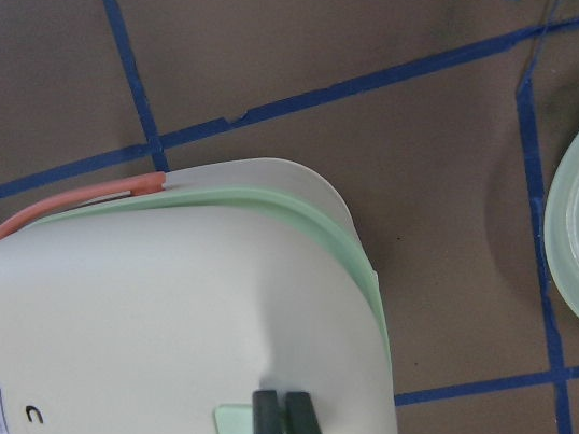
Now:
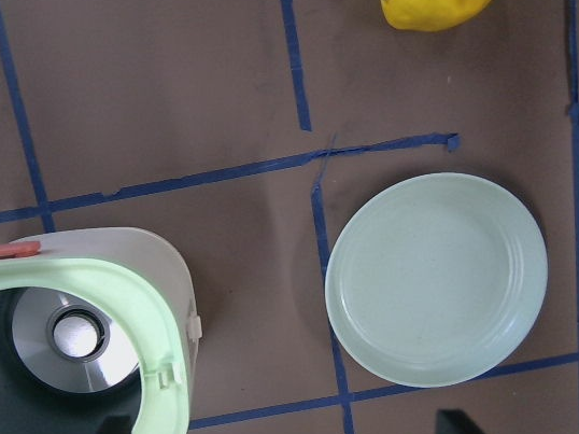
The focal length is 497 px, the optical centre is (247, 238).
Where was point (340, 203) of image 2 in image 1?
[561, 102]
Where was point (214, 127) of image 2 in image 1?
[374, 9]
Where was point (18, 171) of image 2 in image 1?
[120, 100]
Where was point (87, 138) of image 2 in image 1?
[202, 45]
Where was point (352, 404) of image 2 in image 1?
[569, 382]
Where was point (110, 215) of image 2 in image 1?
[236, 147]
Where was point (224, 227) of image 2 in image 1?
[389, 151]
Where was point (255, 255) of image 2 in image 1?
[433, 187]
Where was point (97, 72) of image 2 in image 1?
out of view
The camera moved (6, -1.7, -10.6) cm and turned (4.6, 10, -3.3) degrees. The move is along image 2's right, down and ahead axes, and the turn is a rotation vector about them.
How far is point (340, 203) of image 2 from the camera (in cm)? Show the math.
Match in image 1: (561, 102)
Lens distortion: small
Corrected for the turn = (561, 102) rotated by (-4.6, -10, 3.3) degrees = (452, 168)
Parallax in x = 452 - 340 = 112 px
Pixels from centre = 452 - 247 = 205 px
Depth = (focal length * move right - pixels from centre * move ahead) / parallax = (497 * 6 - 205 * (-10.6)) / 112 = (2982 - (-2173)) / 112 = 5155 / 112 = 46.0 cm
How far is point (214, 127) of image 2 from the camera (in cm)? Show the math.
Match in image 1: (374, 9)
Lens distortion: small
Corrected for the turn = (374, 9) rotated by (-4.6, -10, 3.3) degrees = (293, 66)
Parallax in x = 293 - 214 = 79 px
Pixels from centre = 293 - 247 = 46 px
Depth = (focal length * move right - pixels from centre * move ahead) / parallax = (497 * 6 - 46 * (-10.6)) / 79 = (2982 - (-487.6)) / 79 = 3469.6 / 79 = 43.9 cm
